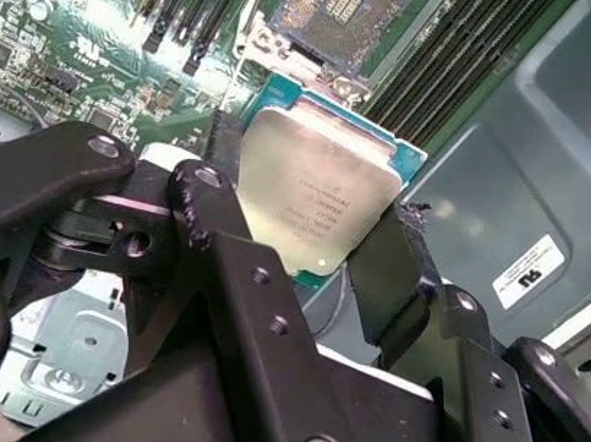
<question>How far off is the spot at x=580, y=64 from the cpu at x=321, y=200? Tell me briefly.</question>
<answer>Straight line: 0.175 meters.</answer>
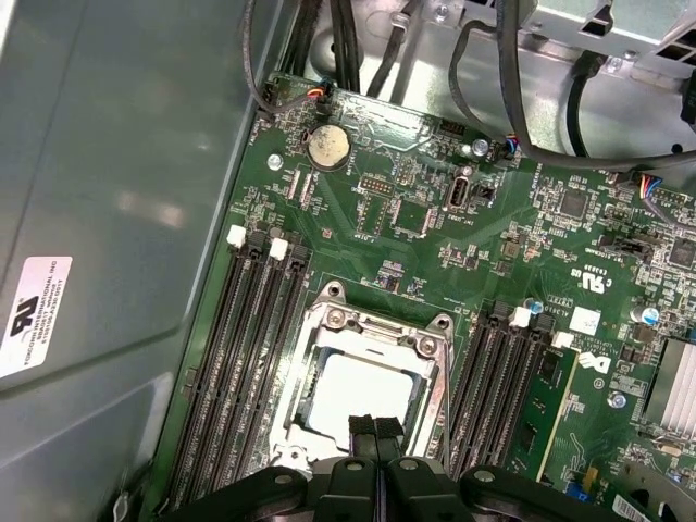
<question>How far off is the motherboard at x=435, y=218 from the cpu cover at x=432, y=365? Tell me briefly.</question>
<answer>Straight line: 0.071 meters.</answer>
